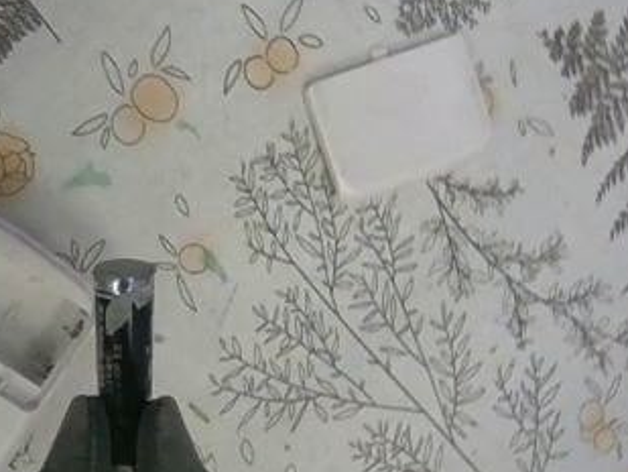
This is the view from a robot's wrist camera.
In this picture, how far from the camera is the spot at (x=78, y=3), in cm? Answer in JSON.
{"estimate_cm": 21.7}
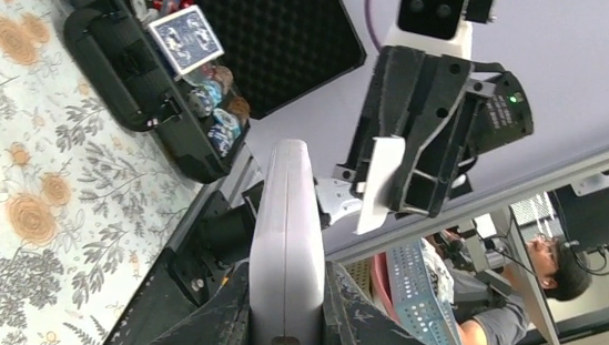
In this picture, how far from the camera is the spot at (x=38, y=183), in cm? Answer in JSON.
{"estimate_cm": 37.9}
